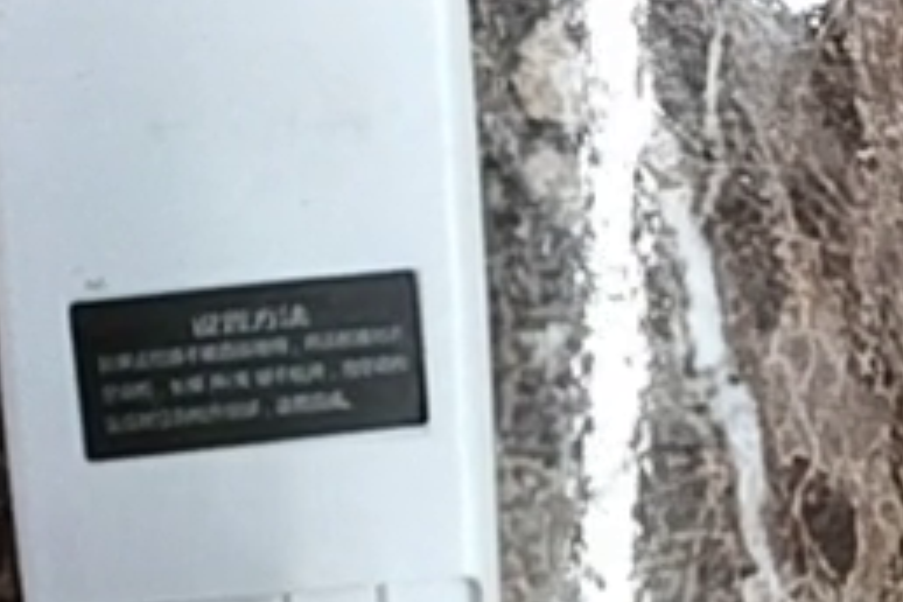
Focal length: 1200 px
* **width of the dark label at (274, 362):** 1.6 cm
